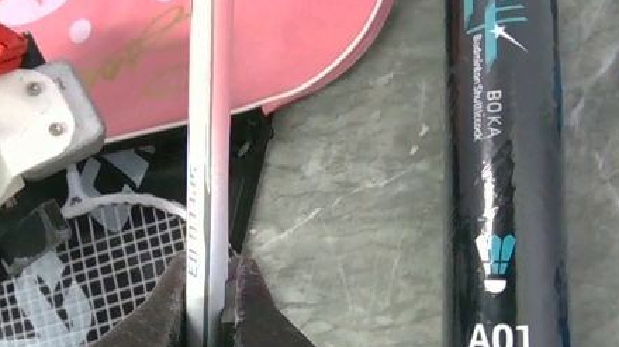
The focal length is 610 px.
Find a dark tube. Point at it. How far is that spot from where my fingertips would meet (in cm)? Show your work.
Where the fingertips would meet: at (222, 270), depth ≈ 14.9 cm
Dark tube: at (505, 256), depth ≈ 31.2 cm
Forward = object depth − fingertip depth = 31.2 − 14.9 = 16.3 cm
Right of the fingertips ≈ 13.9 cm
Down from the fingertips ≈ 1.3 cm
Straight-line distance = √(forward² + right² + down²) = √(16.3² + 13.9² + 1.3²) = 21.5 cm
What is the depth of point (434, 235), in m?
0.38
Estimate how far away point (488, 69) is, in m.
0.34
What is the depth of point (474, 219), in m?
0.33
